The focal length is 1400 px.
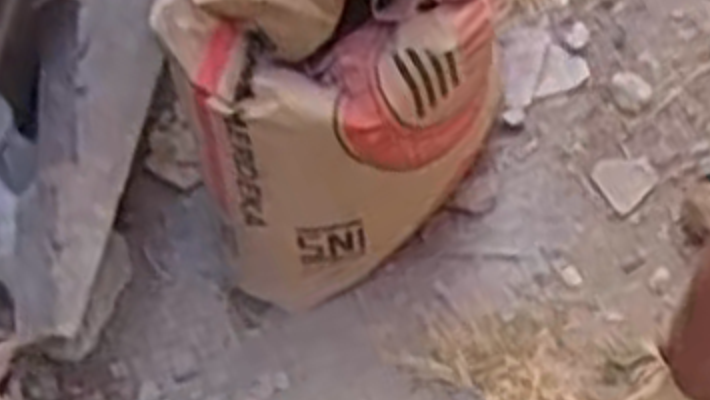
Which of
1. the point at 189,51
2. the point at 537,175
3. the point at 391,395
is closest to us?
the point at 189,51

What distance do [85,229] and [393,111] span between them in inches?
11.02

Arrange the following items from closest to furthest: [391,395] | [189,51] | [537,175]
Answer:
[189,51] → [391,395] → [537,175]

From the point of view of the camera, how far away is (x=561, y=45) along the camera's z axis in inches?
59.68

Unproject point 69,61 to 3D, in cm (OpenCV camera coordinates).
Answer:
(-25.8, -12.5, 128.2)

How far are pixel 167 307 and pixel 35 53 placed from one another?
28.5cm

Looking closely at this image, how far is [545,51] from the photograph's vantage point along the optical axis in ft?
4.955

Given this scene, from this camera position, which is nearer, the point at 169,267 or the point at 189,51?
the point at 189,51

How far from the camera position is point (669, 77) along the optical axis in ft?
4.901

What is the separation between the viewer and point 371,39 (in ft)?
3.811

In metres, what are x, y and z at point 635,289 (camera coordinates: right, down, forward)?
(0.274, 0.087, 1.360)

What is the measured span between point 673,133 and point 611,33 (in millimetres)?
143

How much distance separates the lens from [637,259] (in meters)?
1.381

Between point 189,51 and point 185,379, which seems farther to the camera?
point 185,379

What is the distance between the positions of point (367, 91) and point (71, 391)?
41.8 cm

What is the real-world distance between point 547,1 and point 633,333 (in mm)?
418

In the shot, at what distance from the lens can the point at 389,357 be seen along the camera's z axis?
4.340 feet

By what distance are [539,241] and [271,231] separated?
0.943 feet

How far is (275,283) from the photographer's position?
1317 millimetres

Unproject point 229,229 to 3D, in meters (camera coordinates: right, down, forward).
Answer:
(-0.114, 0.027, 1.282)

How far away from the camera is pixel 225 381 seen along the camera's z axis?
1.328 metres

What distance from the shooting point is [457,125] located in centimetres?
121.3

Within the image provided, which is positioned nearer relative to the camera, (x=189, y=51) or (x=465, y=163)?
(x=189, y=51)
